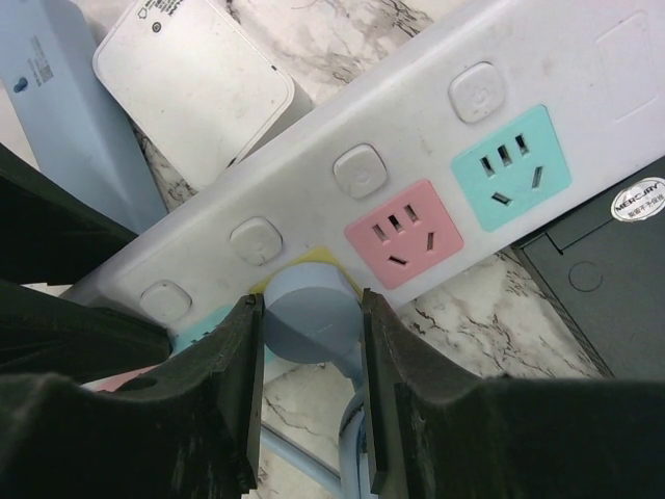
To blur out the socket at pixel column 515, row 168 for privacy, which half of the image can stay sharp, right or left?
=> Left.
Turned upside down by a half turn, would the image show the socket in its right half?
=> No.
